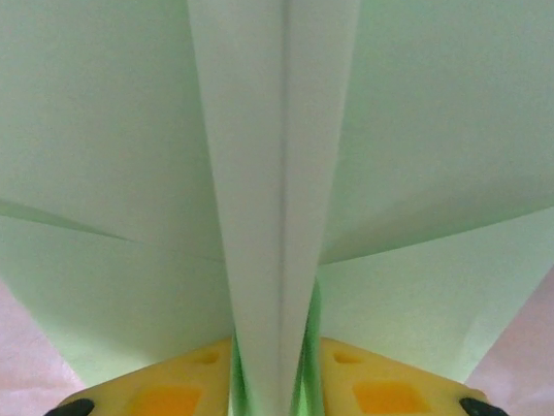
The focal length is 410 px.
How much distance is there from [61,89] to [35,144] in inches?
0.49

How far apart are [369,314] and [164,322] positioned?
0.05 meters

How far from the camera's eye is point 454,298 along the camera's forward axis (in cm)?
9.2

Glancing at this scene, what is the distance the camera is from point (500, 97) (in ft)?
0.27

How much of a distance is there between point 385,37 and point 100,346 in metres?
0.09

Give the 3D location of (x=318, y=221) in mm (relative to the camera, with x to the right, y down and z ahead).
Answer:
(9, 3, 87)

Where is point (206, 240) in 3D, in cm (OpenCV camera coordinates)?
(-1.5, 0.7, 8.6)

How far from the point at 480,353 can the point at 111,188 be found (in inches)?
3.54

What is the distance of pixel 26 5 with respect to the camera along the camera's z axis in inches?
2.93

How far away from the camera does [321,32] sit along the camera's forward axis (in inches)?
3.10

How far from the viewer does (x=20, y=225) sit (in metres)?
0.09

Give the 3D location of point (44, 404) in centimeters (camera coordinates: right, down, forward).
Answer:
(-5.5, 4.7, 9.6)

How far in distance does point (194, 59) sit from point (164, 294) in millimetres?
50

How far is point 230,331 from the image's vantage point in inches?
3.61

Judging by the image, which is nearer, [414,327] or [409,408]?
[409,408]

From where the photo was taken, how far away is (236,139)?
81 millimetres

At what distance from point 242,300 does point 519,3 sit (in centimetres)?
8.1

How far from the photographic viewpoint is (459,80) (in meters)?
0.08

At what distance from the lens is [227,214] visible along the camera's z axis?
0.09 m
